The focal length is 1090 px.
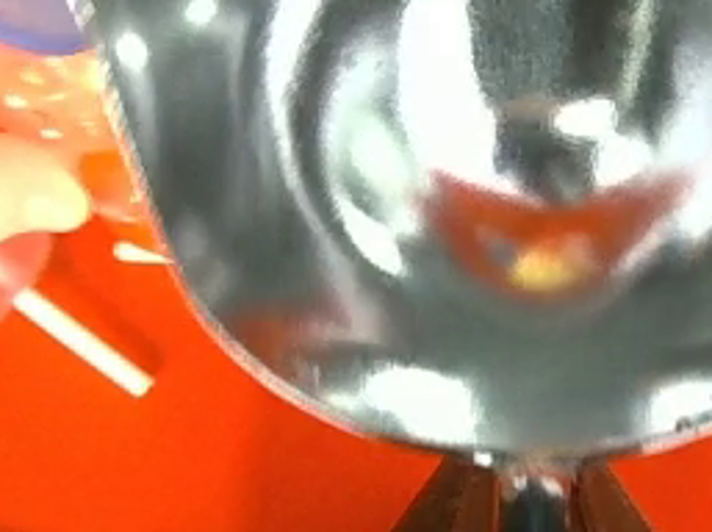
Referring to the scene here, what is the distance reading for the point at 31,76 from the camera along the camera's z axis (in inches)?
4.89

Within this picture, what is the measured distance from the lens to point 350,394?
0.096 metres

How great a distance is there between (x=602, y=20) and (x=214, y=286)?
39 mm

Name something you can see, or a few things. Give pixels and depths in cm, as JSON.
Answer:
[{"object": "scoop", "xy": [519, 18], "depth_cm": 7.7}]

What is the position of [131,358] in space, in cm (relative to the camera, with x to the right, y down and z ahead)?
(-3.0, 1.3, 15.4)

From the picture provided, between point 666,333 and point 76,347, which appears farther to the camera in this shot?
point 76,347

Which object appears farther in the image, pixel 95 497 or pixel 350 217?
pixel 95 497

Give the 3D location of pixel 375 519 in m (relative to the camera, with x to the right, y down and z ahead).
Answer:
(0.003, 0.039, 0.167)

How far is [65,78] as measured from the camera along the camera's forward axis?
0.123 metres

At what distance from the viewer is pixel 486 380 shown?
0.308 ft

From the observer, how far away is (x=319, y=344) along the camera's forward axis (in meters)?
0.094

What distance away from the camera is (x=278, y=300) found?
9.3cm

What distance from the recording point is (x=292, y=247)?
9.0 cm

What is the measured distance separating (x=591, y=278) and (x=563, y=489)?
31 millimetres

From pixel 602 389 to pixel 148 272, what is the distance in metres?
0.083

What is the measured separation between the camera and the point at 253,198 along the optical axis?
0.088 m

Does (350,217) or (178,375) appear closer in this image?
(350,217)

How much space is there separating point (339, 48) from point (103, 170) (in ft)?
0.223
